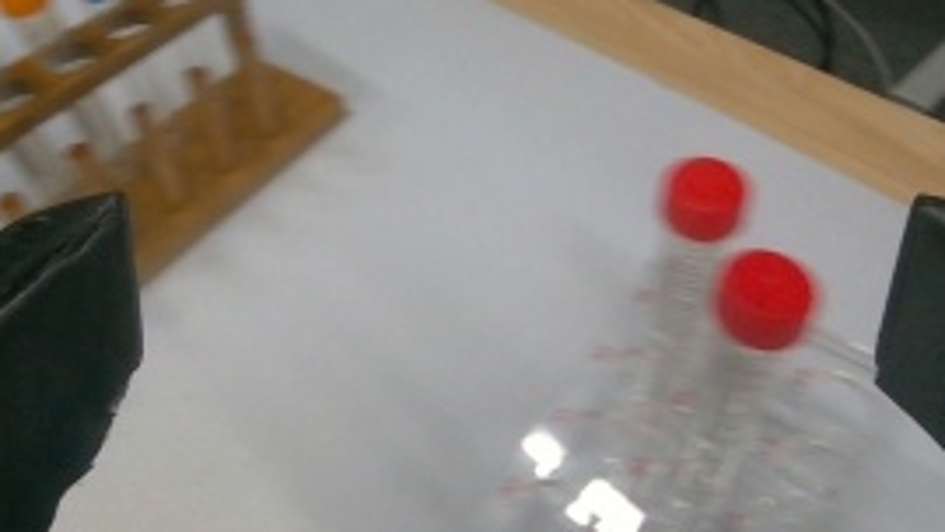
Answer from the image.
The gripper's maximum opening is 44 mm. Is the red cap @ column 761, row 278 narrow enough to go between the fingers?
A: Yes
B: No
A
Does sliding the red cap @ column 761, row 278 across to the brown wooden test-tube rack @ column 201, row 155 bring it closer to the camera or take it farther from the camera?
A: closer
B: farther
B
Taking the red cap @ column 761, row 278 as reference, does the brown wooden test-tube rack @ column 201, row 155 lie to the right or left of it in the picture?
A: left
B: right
A
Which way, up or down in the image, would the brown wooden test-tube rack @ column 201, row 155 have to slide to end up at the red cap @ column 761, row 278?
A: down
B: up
A
